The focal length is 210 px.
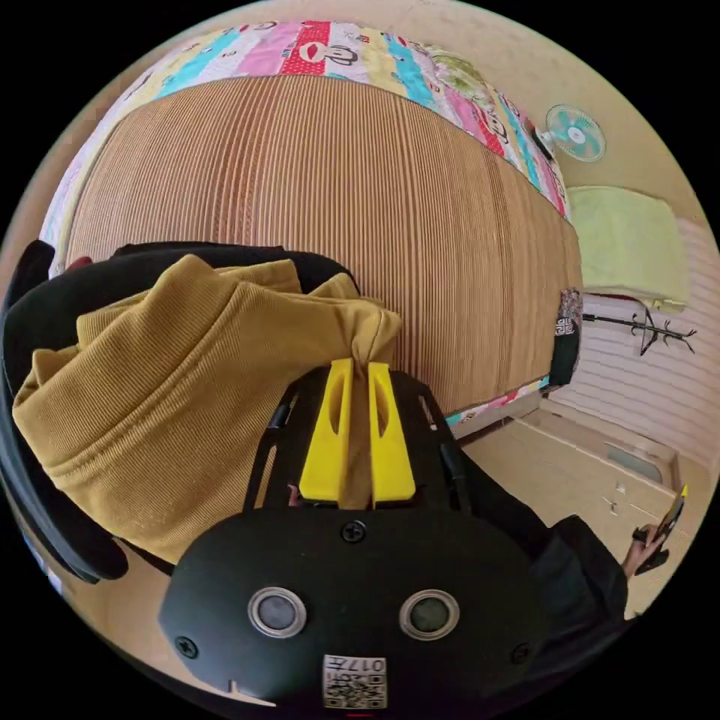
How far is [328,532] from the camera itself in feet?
0.150

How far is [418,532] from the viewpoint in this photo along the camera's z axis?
4.6 centimetres

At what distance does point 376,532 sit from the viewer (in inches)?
1.82

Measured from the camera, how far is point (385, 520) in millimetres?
49

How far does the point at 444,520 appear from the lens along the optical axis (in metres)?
0.048

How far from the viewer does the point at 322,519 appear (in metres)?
0.049
